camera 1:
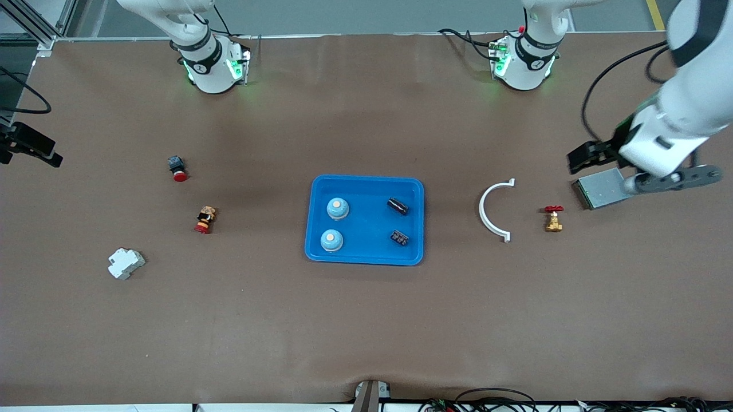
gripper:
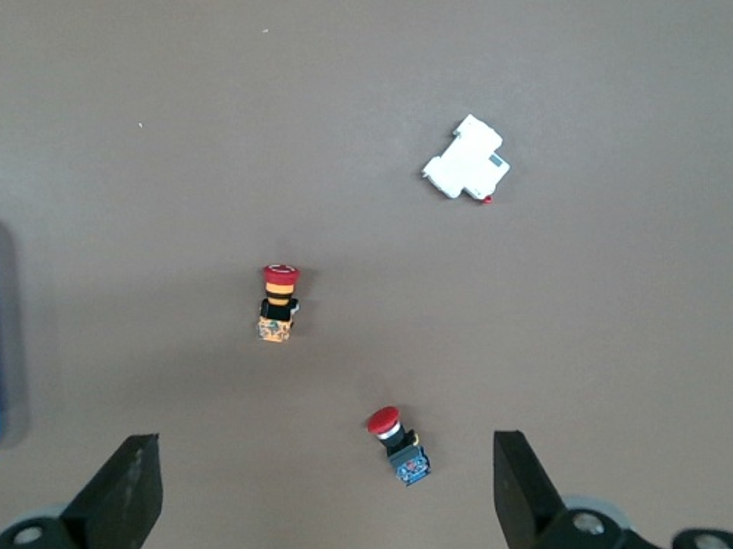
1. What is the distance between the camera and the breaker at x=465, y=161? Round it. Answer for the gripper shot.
57 cm
